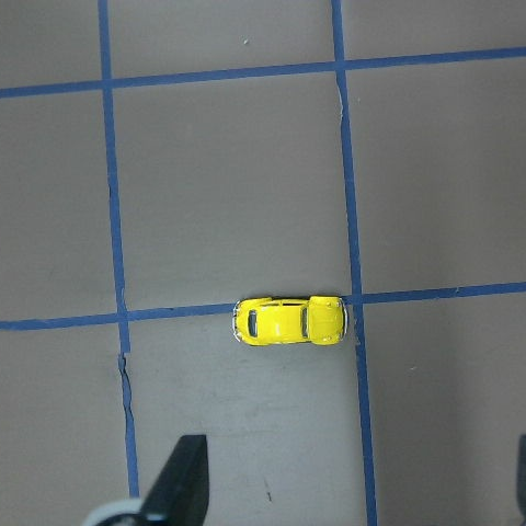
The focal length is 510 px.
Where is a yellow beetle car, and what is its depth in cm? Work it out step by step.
Position in the image: (264, 320)
Endpoints: (232, 320), (347, 320)
Size in the image = 347 − 232 = 115 px
Physical size ≈ 11.3 cm
Depth = focal length × physical size ÷ size in the image = 510 × 11.3 ÷ 115 = 50.1 cm
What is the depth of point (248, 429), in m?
0.518
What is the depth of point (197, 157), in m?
0.518
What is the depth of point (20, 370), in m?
0.521
